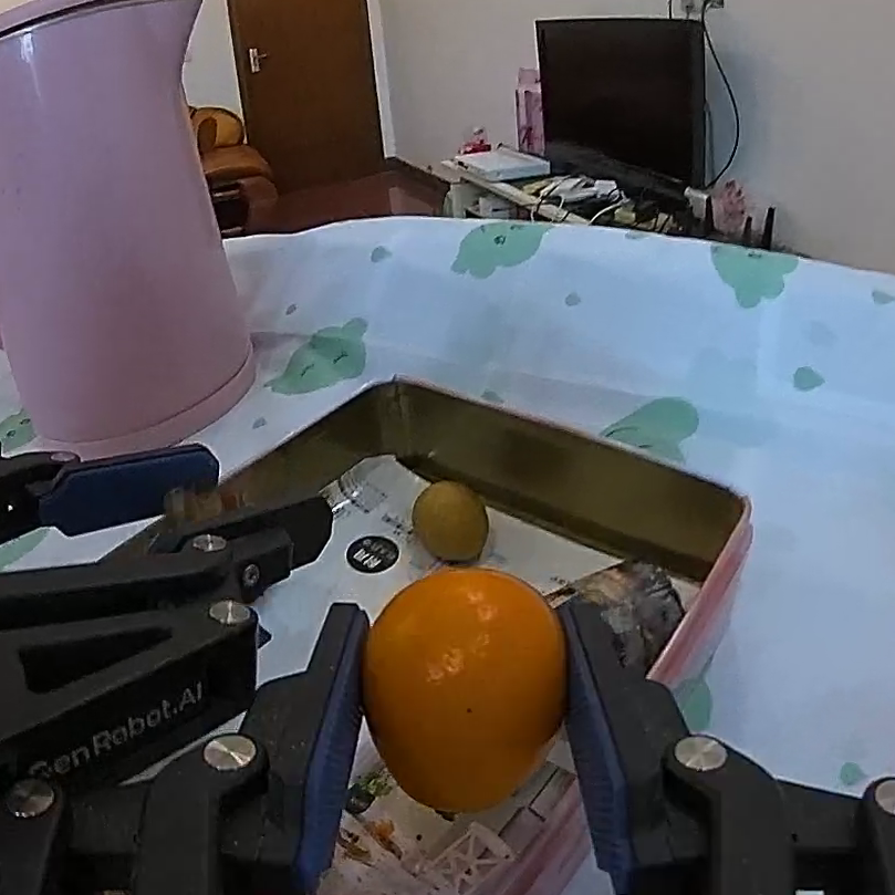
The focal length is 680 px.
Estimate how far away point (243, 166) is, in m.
3.083
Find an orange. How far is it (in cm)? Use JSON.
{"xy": [464, 705], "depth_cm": 9.7}
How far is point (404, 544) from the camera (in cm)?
24.8
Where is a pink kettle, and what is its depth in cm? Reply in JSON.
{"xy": [96, 218], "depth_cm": 26.2}
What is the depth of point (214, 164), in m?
3.135
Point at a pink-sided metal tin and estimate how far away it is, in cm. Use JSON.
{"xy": [716, 572], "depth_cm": 16.3}
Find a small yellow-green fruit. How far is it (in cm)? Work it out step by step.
Position in the image: (450, 522)
Edge pixels: (412, 523), (489, 523)
Size in pixels = 489 − 412 = 77 px
Real size ≈ 2.7 cm
Depth = focal length × real size ÷ size in pixels = 680 × 2.7 ÷ 77 = 23.8 cm
